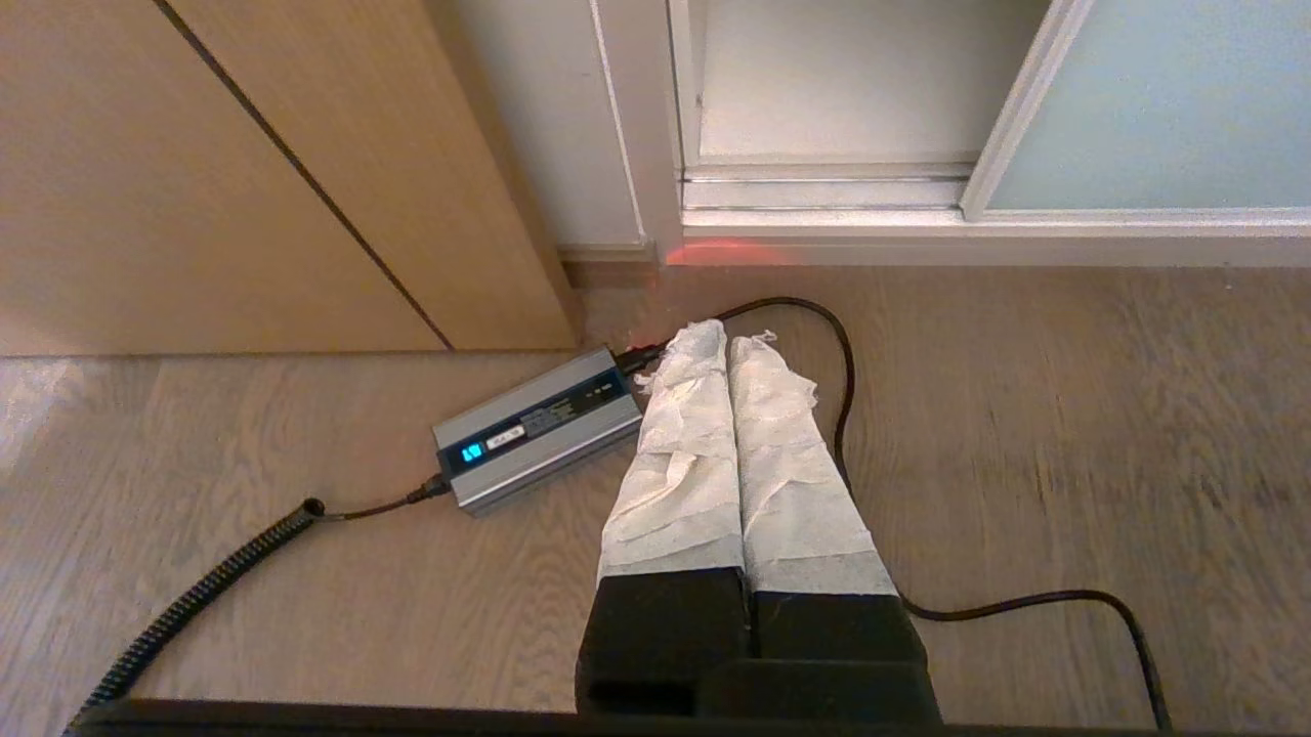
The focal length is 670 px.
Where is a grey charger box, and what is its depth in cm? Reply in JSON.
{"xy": [566, 413], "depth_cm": 75.6}
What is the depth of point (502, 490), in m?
0.732
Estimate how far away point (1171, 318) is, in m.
0.784
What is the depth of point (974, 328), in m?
0.804
